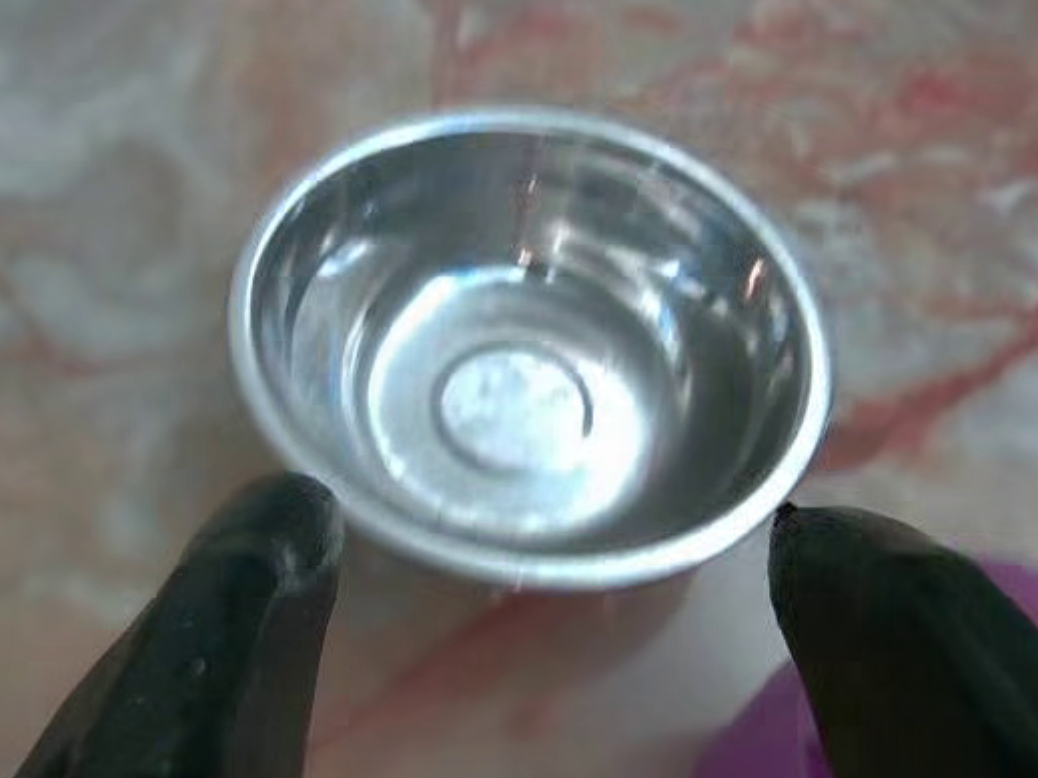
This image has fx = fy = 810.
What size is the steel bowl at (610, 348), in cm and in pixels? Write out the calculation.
Real span ≈ 14.8 cm
Edges: (231, 348), (826, 348)
Span in the image = 826 - 231 = 595 px
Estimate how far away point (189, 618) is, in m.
0.068
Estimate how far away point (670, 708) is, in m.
0.206
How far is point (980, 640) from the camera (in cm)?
6.6
